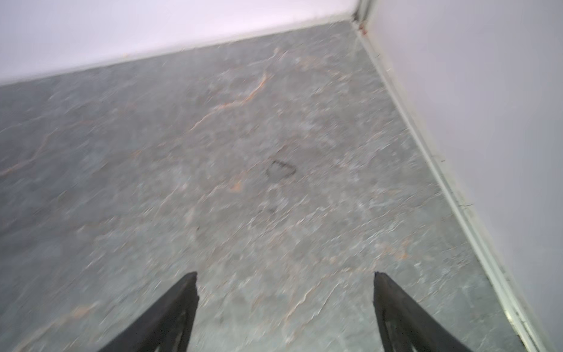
Relative to the camera, the spot at pixel (398, 244) sits at a depth of 0.286 metres.
Between the spot at pixel (241, 249) and the spot at pixel (359, 34), the one more in the foreground is the spot at pixel (241, 249).
The z-distance from the camera to the spot at pixel (226, 252) is 0.287 metres.
The 3D distance between the spot at pixel (359, 34) and the spot at pixel (241, 249) comes to 0.466 metres.
The spot at pixel (113, 231) has a depth from the camera of 0.300 metres.
In this image, the depth of the spot at pixel (467, 56) is roughly 0.273 metres.
From where the picture was taken, the spot at pixel (201, 138) is about 0.348 metres away.
Going straight from the spot at pixel (226, 252) to the spot at pixel (467, 56) covers 0.421 metres.
